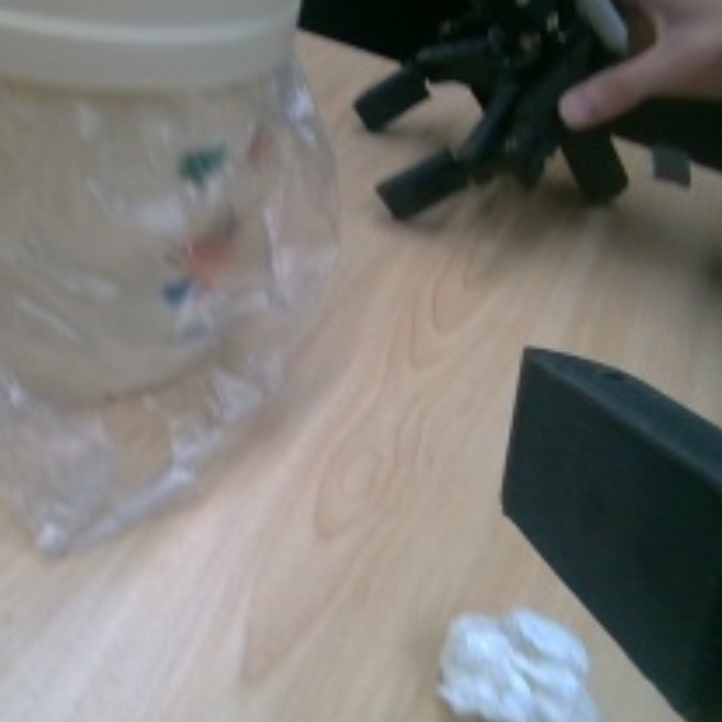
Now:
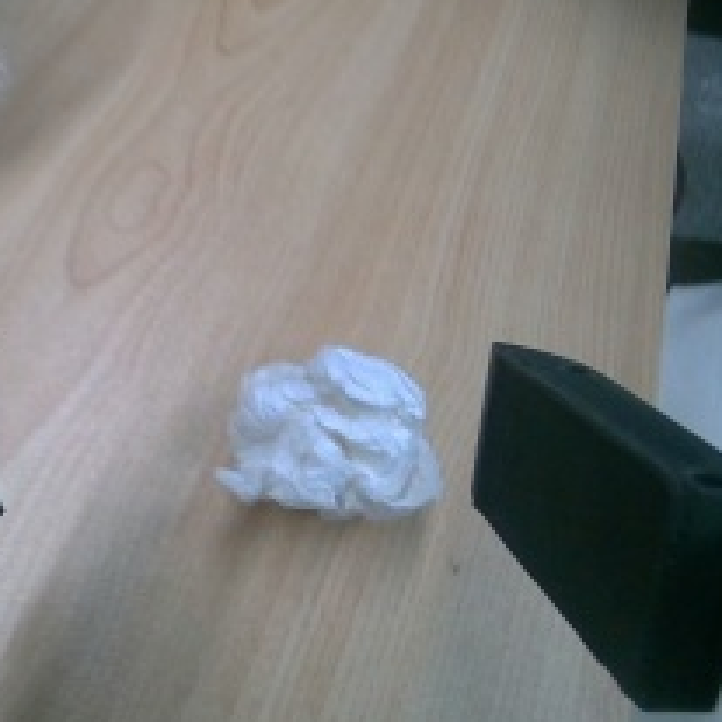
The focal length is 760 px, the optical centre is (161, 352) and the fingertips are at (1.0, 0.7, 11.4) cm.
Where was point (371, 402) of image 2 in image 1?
[550, 654]
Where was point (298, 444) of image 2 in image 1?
[497, 677]
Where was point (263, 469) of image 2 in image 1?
[474, 692]
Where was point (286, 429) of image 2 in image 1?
[488, 665]
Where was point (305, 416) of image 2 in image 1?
[502, 658]
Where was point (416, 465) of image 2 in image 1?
[580, 707]
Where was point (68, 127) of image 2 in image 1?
[308, 414]
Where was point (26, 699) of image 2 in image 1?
out of view
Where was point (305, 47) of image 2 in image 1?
[476, 365]
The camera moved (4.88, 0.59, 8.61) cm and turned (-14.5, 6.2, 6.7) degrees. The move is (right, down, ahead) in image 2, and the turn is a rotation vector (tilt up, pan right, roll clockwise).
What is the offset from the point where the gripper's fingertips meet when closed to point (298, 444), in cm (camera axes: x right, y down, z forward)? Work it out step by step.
Same point in image 1: (497, 677)
Lens distortion: small
With the camera's turn undone = (497, 677) rotated by (14.5, -6.2, -6.7) degrees = (406, 428)
Disparity in x = 406 - 298 = 108 px
Pixels from centre = 406 - 161 = 245 px
Depth = (focal length × move right - pixels from centre × move ahead) / disparity = (760 × 4.88 - 245 × 8.61) / 108 = (3708.8 - 2109.45) / 108 = 1599.35 / 108 = 14.8 cm
Right of the camera = (x - centre x) × depth / focal length = (298 - 161) × 14.8 / 760 = 2.7 cm
Down from the camera = (y - centre y) × depth / focal length = (444 - 352) × 14.8 / 760 = 1.8 cm
From the fingertips = (right, down, depth) - fingertips = (2.7, 1.8, 14.8) - (1.0, 0.7, 11.4) = (1.7, 1.1, 3.4) cm
Between the fingers? no
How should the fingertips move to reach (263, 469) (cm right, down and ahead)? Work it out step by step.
Same point in image 1: (474, 692)
Lens distortion: small
With the camera's turn undone = (474, 692) rotated by (14.5, -6.2, -6.7) degrees = (387, 443)
Disparity in x = 387 - 263 = 124 px
Pixels from centre = 387 - 161 = 226 px
Depth = (focal length × move right - pixels from centre × move ahead) / disparity = (760 × 4.88 - 226 × 8.61) / 124 = (3708.8 - 1945.86) / 124 = 1762.94 / 124 = 14.2 cm
Right of the camera = (x - centre x) × depth / focal length = (263 - 161) × 14.2 / 760 = 1.9 cm
Down from the camera = (y - centre y) × depth / focal length = (469 - 352) × 14.2 / 760 = 2.2 cm
From the fingertips = (right, down, depth) - fingertips = (1.9, 2.2, 14.2) - (1.0, 0.7, 11.4) = (0.9, 1.5, 2.8) cm
Between the fingers? no
